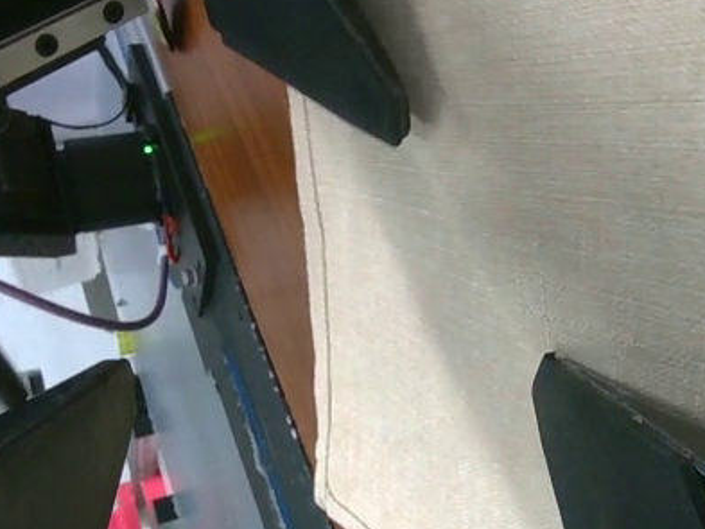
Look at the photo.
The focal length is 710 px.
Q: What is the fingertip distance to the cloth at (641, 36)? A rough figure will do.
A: That's about 9 cm.
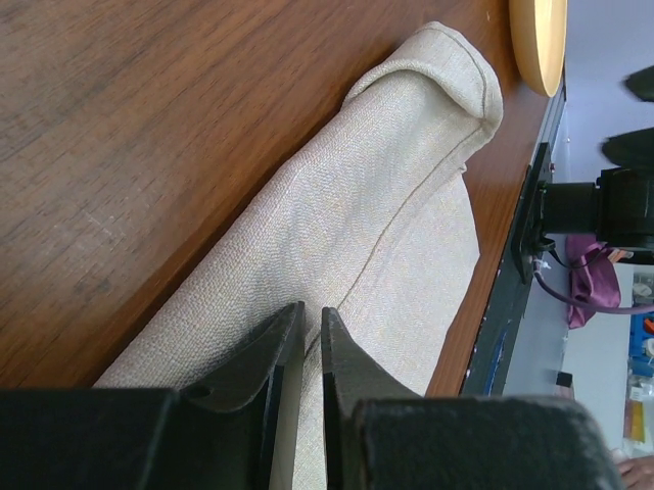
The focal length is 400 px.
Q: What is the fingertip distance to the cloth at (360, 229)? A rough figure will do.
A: That's about 4 cm.
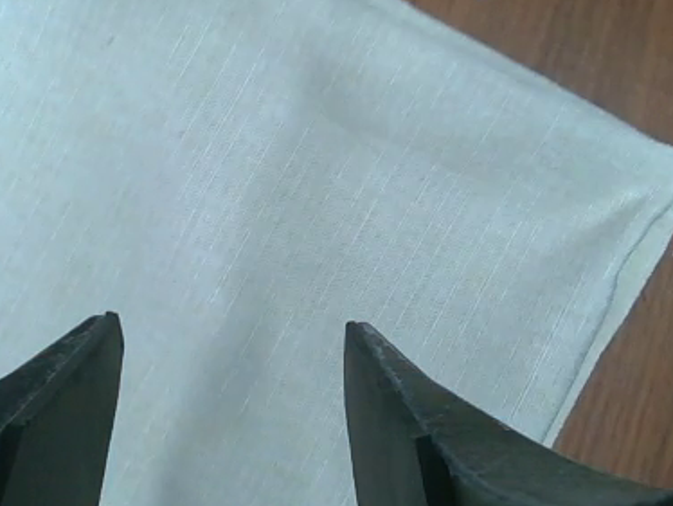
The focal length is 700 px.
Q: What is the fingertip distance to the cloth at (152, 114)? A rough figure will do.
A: That's about 12 cm.
